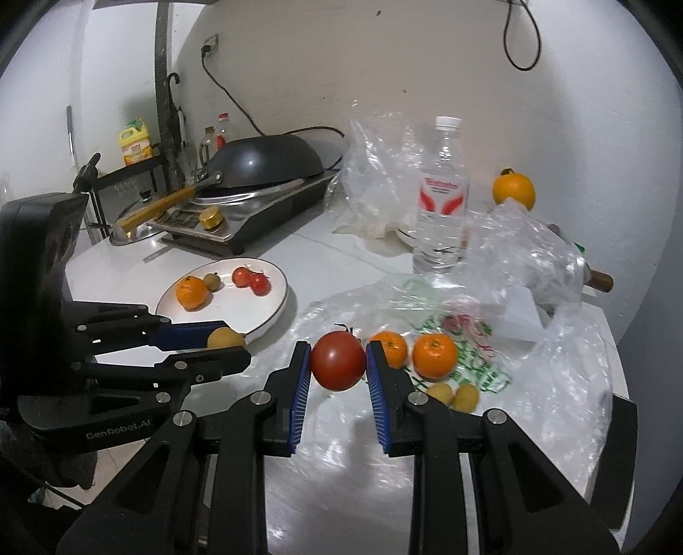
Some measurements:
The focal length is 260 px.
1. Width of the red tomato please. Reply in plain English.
Maybe 2.8 cm.
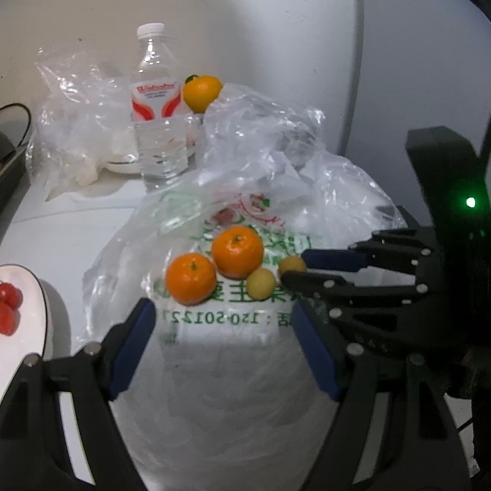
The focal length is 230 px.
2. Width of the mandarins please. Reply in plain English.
Maybe 3.9 cm.
